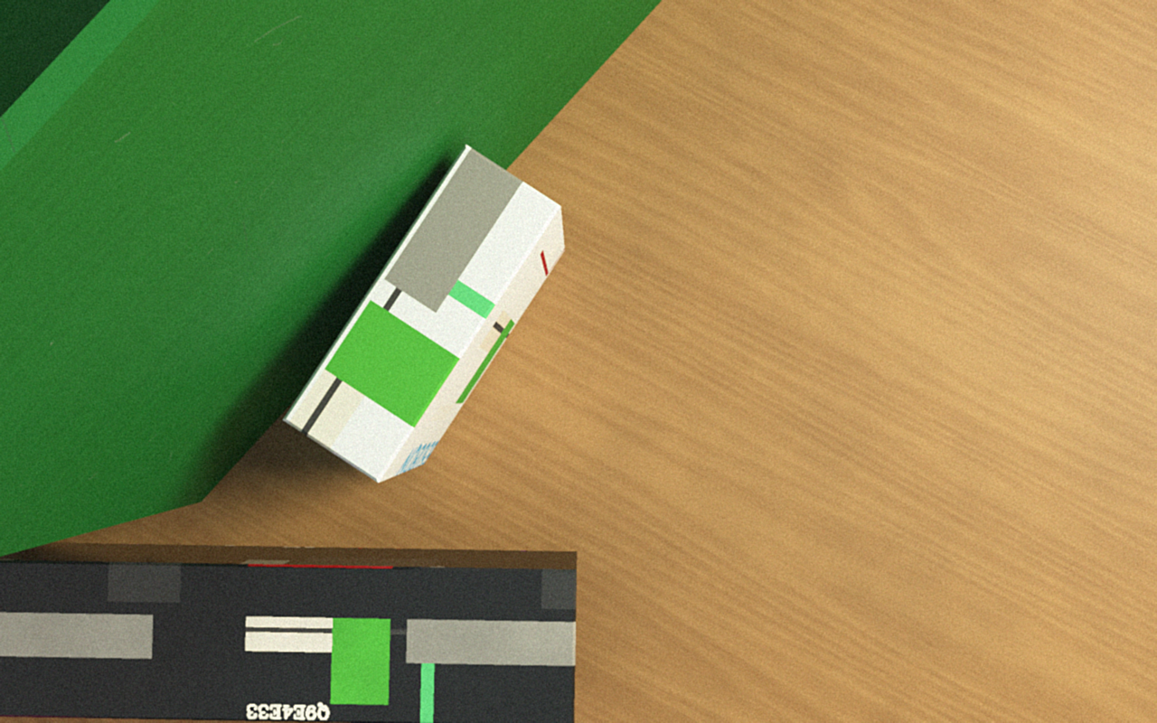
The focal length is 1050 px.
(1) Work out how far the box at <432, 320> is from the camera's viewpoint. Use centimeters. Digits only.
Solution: 26.4
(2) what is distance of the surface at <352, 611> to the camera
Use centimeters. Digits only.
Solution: 30.2
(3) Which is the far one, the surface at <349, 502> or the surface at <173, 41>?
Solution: surface at <349, 502>
